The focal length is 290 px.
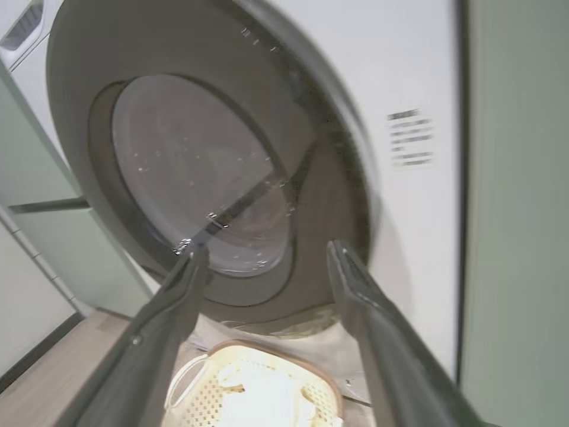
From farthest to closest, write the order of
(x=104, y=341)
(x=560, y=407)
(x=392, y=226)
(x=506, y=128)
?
1. (x=104, y=341)
2. (x=560, y=407)
3. (x=392, y=226)
4. (x=506, y=128)

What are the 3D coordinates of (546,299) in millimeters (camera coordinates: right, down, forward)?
(238, 78, 265)

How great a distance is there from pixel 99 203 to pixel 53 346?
2.891 ft

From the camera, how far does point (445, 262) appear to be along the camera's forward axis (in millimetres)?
286

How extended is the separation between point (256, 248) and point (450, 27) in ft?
1.06

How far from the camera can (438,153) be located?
23.3 cm

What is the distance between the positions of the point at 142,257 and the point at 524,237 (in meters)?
0.52

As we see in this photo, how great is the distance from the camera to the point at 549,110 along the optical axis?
0.623 feet

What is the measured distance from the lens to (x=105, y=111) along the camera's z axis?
0.37 metres

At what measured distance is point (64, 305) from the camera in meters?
1.04

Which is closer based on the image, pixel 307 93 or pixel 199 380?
pixel 307 93

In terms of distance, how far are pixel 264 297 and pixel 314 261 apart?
0.12 meters

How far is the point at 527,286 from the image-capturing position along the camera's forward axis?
265mm

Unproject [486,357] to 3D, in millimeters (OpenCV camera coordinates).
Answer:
(231, 164, 333)

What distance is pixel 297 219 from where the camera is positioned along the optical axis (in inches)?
11.75

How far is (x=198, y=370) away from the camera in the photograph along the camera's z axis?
1.772ft

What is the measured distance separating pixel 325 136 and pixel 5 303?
1210 mm

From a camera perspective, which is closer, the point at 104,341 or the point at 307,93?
the point at 307,93

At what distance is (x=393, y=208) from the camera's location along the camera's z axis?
0.28m

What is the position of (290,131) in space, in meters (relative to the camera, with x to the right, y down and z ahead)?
(0.004, -0.067, 0.240)

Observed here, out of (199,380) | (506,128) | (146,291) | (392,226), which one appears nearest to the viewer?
(506,128)

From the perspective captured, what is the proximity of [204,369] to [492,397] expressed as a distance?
0.46m
